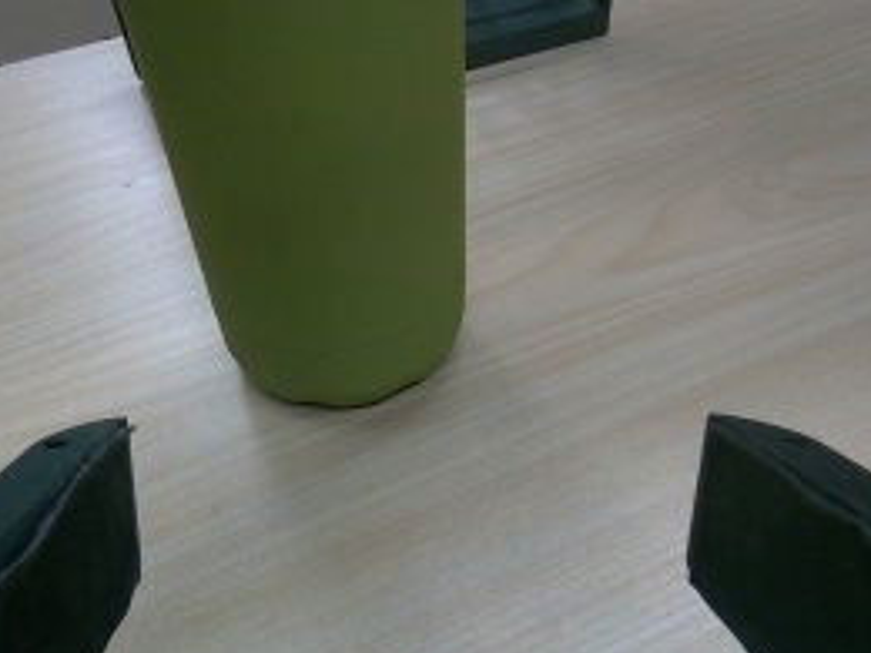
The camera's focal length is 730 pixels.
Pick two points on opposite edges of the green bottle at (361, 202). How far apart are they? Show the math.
Real span ~ 6.6 cm
Opposite edges: (182, 202), (463, 202)
Apparent span = 463 - 182 = 281 px
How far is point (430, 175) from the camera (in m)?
0.162
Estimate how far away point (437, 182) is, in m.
0.164
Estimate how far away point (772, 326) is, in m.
0.205
